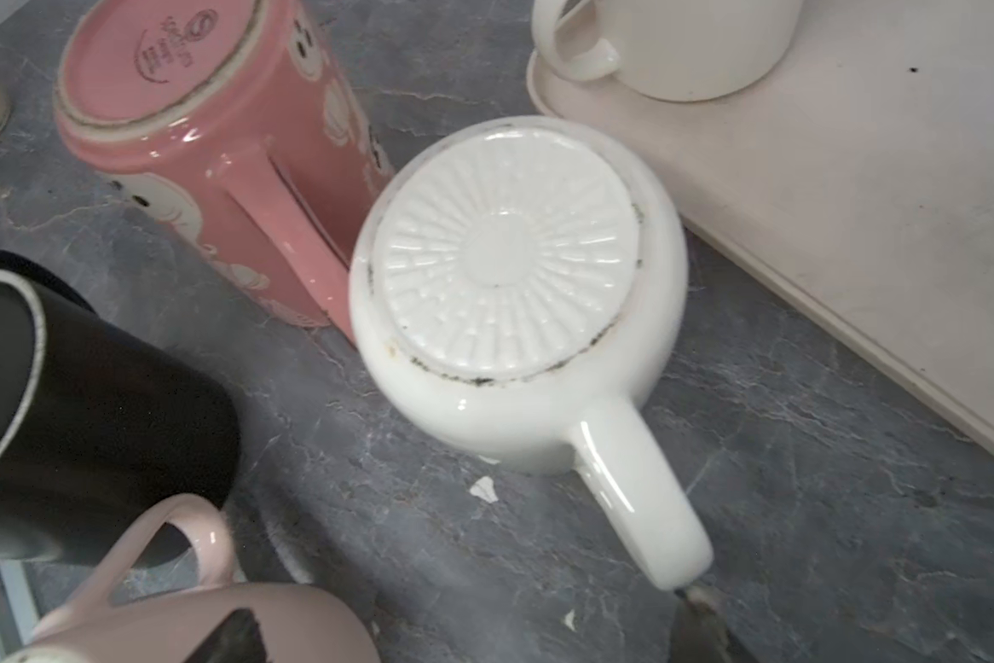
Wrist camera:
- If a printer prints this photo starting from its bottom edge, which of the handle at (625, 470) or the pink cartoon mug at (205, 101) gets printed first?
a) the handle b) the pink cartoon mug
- a
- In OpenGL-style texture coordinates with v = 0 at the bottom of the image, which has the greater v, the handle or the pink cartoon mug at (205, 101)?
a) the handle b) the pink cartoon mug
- b
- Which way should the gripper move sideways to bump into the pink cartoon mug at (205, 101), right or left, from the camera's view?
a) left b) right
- a
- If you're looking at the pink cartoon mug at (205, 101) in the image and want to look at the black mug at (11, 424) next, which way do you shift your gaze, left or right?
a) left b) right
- a
